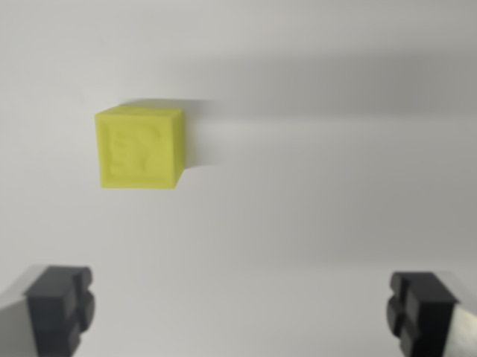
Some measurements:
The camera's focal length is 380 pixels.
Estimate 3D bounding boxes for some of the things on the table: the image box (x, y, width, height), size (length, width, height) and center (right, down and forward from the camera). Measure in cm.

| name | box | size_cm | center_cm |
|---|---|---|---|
| yellow cube | [95, 106, 90, 82] | [5.7, 5.5, 5.1] | [-7.2, -2.7, 29.6] |

